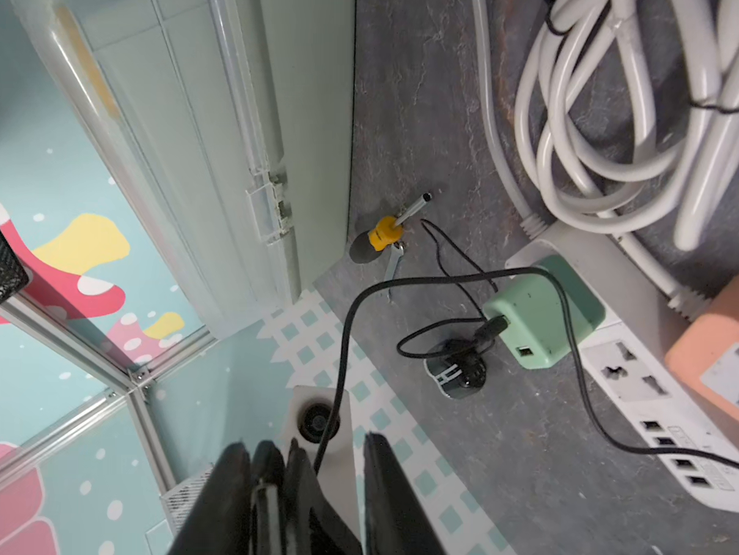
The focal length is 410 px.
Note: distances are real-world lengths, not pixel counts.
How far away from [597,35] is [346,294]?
0.556 meters

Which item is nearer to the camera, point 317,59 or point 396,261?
point 317,59

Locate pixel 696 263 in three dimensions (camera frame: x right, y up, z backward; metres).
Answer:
(0.156, 0.008, -0.229)

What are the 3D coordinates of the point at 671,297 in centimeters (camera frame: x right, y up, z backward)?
(14.8, -0.8, -23.6)

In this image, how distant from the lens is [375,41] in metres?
0.315

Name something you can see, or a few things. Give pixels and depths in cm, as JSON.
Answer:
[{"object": "white power strip", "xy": [666, 415], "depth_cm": 25.5}, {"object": "green adapter", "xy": [546, 312], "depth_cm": 23.4}]

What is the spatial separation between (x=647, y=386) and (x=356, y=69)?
29.3 centimetres

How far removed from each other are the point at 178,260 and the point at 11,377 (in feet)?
1.581

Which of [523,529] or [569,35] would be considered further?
[523,529]

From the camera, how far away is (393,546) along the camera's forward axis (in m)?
0.078

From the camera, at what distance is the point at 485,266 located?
362mm

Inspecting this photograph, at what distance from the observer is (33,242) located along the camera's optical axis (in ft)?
1.517

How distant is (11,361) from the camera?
1.872 feet

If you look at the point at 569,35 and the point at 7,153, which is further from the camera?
the point at 7,153

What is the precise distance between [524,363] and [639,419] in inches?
3.15

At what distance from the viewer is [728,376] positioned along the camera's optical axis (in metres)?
0.213

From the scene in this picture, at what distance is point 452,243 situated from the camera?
1.242 ft

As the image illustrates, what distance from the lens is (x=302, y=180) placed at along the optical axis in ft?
1.278
